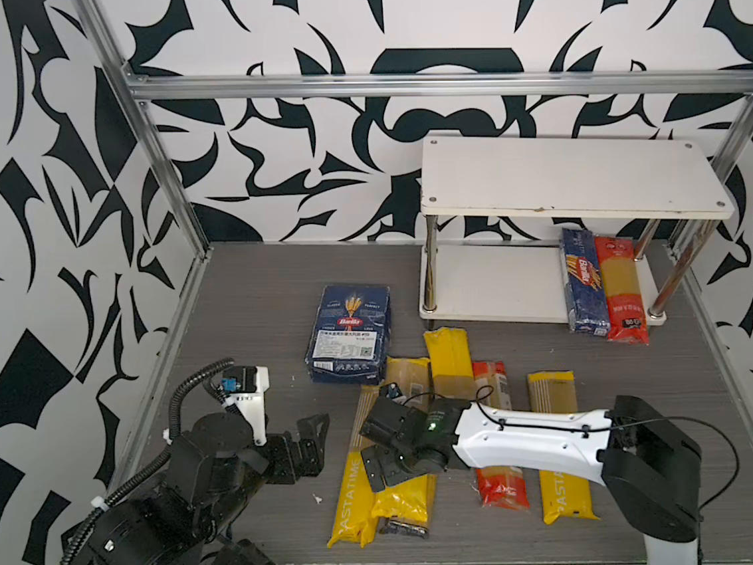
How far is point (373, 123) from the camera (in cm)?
103.8
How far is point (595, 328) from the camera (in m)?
0.968
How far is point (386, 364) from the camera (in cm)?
97.7
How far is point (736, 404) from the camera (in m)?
1.001
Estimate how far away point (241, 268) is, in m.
1.226
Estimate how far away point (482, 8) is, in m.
0.864
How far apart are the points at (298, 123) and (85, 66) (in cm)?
37.2
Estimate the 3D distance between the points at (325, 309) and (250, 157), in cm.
37.8
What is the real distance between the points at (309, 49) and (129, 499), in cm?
78.2
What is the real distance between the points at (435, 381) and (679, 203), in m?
0.515
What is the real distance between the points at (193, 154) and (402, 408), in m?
0.761
